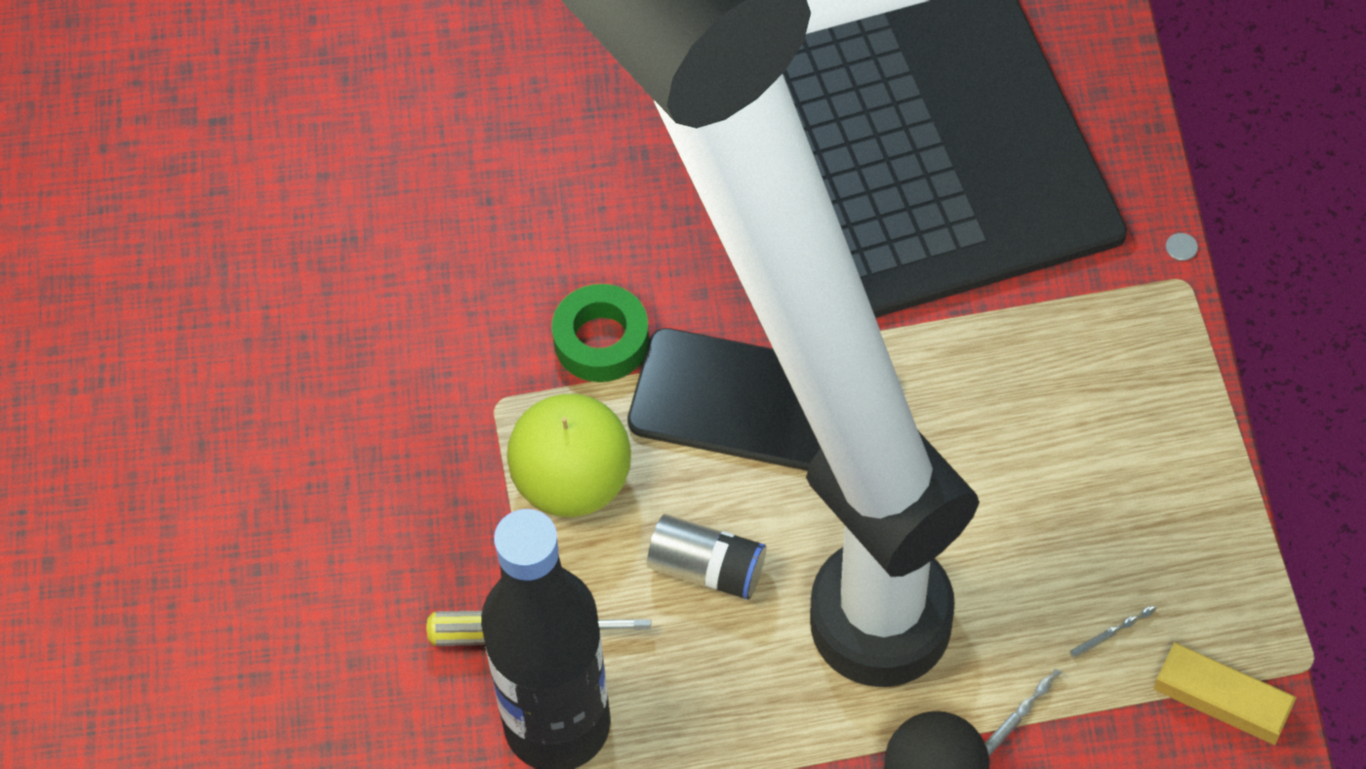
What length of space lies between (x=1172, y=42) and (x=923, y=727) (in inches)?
58.11

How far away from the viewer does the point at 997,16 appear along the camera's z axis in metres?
1.746

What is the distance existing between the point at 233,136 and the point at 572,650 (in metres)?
0.501

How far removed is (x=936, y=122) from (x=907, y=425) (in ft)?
1.466

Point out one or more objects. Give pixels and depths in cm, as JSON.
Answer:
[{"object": "battery", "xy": [705, 556], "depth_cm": 154.1}, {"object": "laptop", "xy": [948, 150], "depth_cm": 169.6}]

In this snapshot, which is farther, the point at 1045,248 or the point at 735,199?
the point at 1045,248

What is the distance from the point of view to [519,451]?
155.1cm

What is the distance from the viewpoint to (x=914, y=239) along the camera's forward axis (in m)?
1.664

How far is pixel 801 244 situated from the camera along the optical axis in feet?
3.534

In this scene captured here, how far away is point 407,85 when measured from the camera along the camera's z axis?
1746mm

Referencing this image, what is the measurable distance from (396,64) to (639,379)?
28.6 centimetres

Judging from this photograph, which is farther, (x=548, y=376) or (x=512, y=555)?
(x=548, y=376)

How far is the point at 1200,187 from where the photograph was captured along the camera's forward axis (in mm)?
2702

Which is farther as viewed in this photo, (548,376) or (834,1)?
(548,376)

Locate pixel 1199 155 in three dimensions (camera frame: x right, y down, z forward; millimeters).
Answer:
(512, -227, 2721)

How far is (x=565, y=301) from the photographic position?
1640 mm

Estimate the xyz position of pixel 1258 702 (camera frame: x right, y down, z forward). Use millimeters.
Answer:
(315, 174, 1504)

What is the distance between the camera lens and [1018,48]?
1733mm
